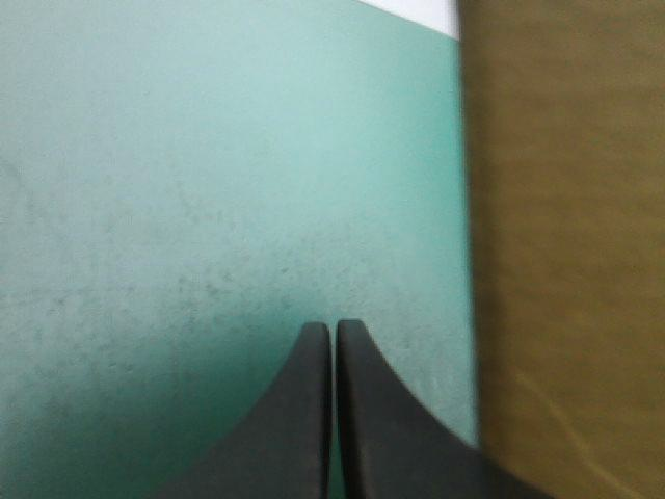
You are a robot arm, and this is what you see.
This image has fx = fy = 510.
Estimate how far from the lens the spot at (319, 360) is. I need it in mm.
96 mm.

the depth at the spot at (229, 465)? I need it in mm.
65 mm.

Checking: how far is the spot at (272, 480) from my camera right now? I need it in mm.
61 mm.

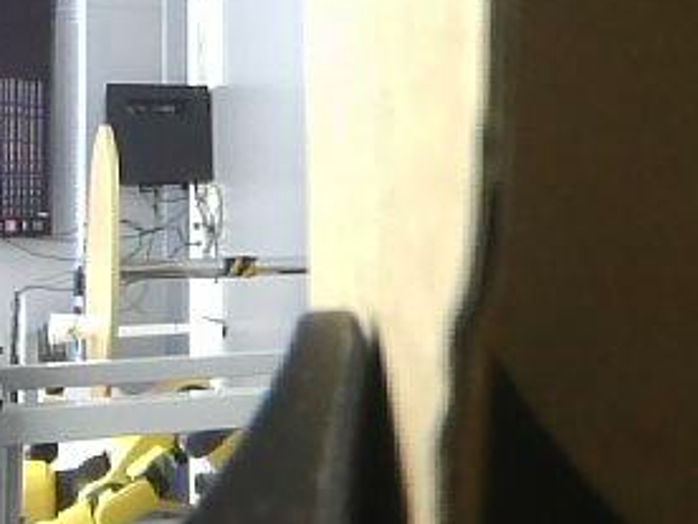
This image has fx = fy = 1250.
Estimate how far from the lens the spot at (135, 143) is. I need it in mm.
3636 mm.

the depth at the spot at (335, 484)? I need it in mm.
89 mm.

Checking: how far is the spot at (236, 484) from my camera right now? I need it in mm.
90 mm.

